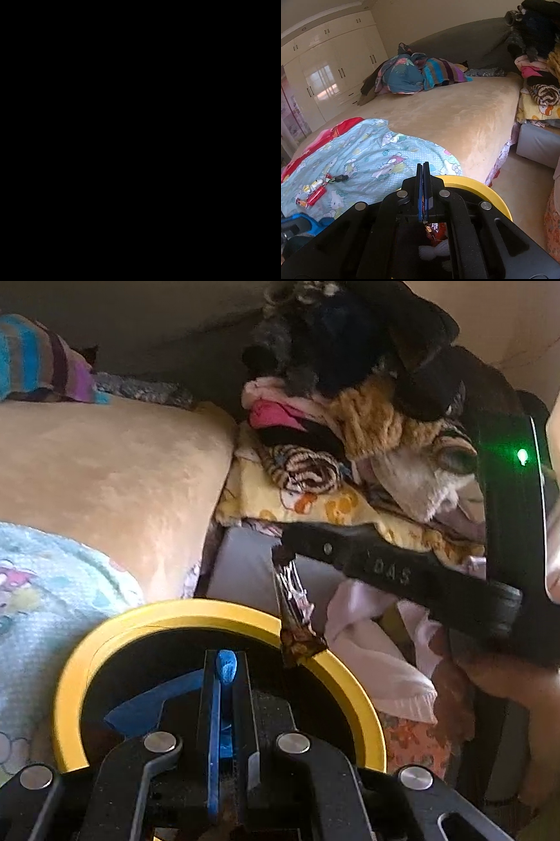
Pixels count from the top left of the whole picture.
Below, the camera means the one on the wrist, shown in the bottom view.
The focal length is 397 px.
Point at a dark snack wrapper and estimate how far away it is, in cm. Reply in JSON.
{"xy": [296, 617], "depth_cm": 25.0}
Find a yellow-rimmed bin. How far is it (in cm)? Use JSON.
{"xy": [74, 697], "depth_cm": 26.6}
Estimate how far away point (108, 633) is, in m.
0.327
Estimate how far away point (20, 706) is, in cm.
25.9
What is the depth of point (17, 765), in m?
0.228
